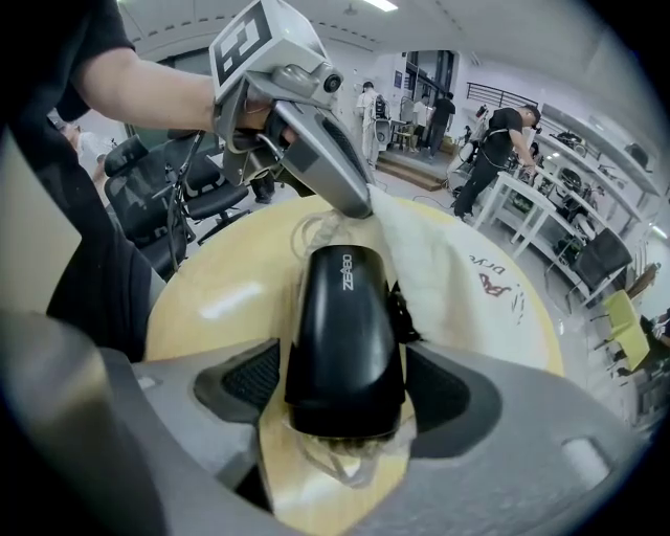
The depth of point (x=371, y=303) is 108 millimetres.
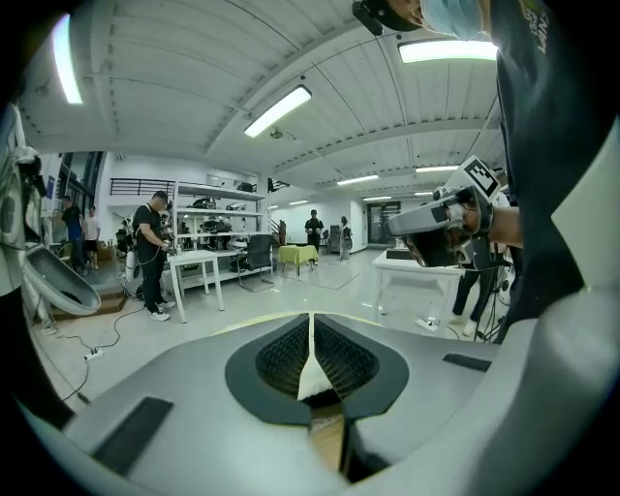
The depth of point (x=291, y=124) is 2209 millimetres.
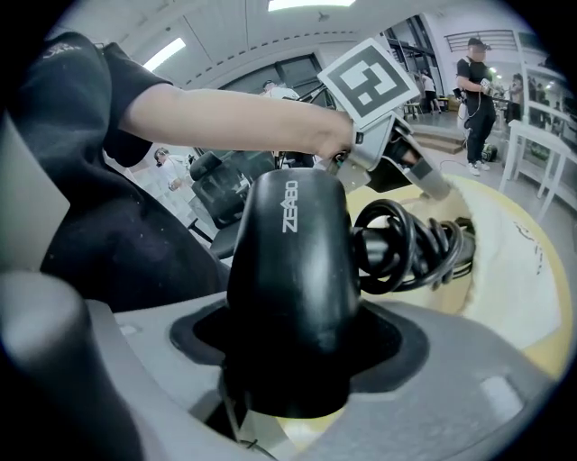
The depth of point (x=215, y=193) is 1249 millimetres.
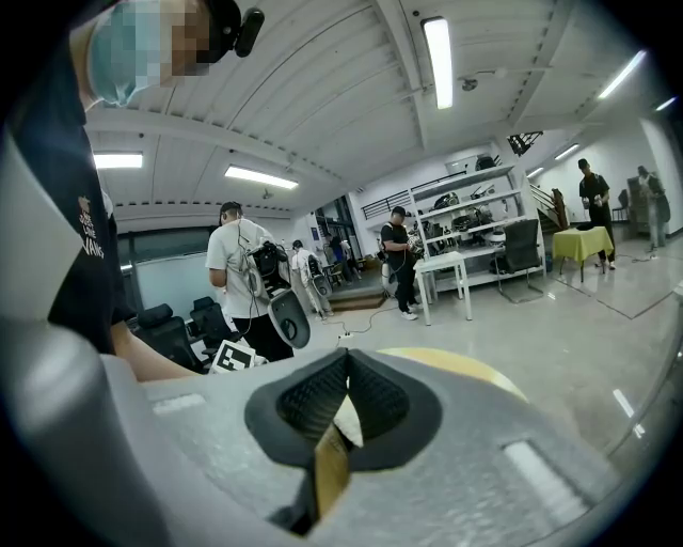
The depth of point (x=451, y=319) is 1785 millimetres.
